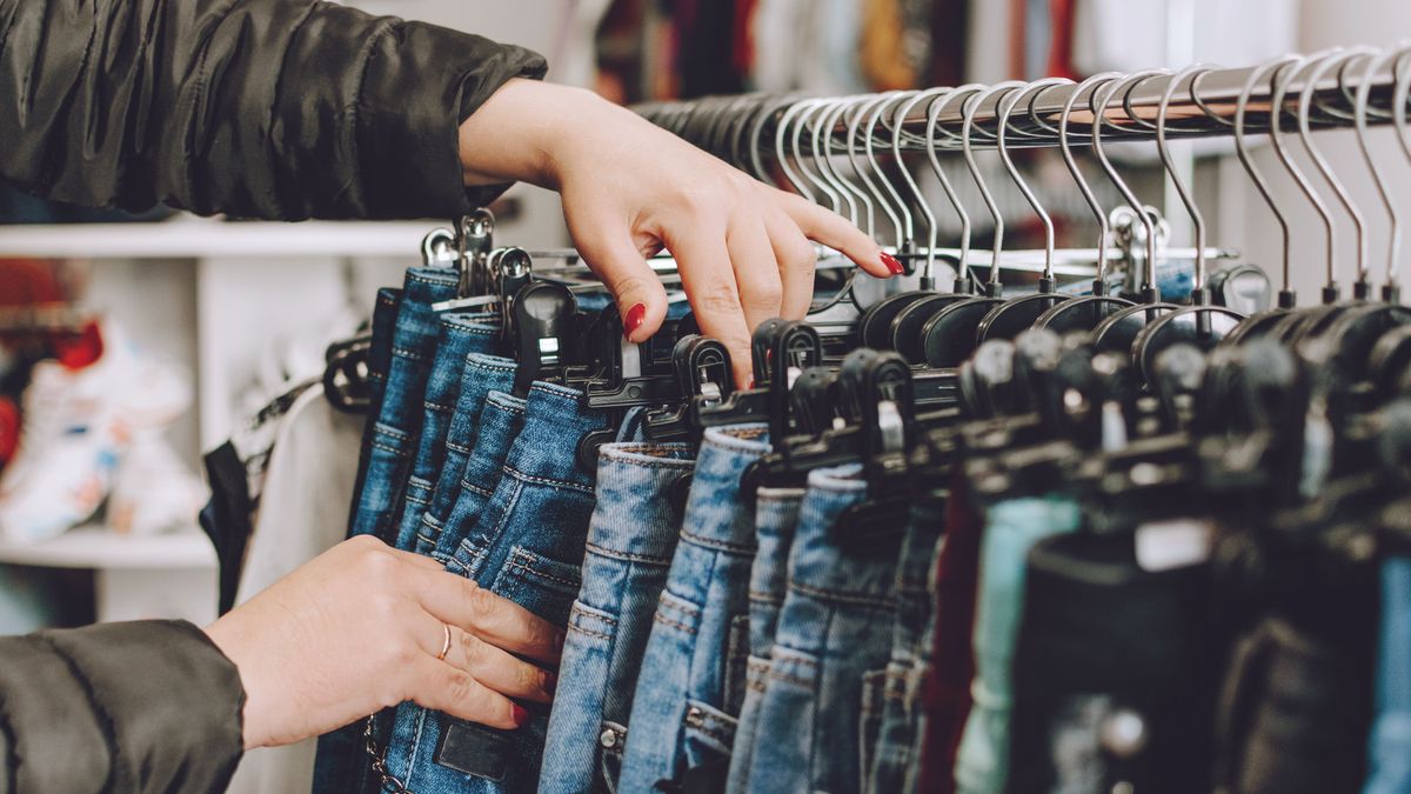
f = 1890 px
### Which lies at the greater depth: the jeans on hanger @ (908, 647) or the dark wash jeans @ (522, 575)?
The dark wash jeans.

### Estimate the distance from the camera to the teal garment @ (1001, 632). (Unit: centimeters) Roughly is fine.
61 centimeters.

